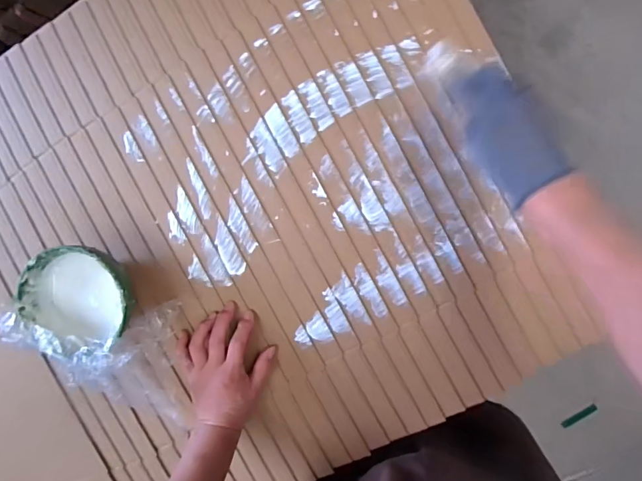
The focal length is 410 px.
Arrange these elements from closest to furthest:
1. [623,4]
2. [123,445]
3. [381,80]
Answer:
[381,80] < [123,445] < [623,4]

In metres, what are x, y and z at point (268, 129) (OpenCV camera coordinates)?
(-0.065, -0.136, 0.494)

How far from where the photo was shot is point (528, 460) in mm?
599

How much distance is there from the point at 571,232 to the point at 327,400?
35.2 centimetres

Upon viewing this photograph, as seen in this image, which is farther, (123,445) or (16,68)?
(123,445)

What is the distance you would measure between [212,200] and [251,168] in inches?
2.53

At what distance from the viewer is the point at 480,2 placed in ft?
3.43

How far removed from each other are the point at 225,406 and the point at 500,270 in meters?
0.37

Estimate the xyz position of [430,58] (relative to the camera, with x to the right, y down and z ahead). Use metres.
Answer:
(0.127, -0.213, 0.479)

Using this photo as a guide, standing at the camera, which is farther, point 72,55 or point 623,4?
point 623,4

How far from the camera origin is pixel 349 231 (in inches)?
19.99

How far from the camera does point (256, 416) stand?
558 mm

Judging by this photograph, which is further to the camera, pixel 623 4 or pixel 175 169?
pixel 623 4

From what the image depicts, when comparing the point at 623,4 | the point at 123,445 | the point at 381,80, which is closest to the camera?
the point at 381,80

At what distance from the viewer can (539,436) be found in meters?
1.35

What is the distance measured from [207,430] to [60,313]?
22.8 centimetres

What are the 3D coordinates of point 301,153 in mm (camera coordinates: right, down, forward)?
(-25, -106, 498)

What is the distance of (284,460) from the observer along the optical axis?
0.57m

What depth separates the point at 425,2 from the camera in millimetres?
472

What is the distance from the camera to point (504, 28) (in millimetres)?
1065

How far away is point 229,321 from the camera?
0.52 metres

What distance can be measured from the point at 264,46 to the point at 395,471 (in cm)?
53.0

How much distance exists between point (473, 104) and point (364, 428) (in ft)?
1.36
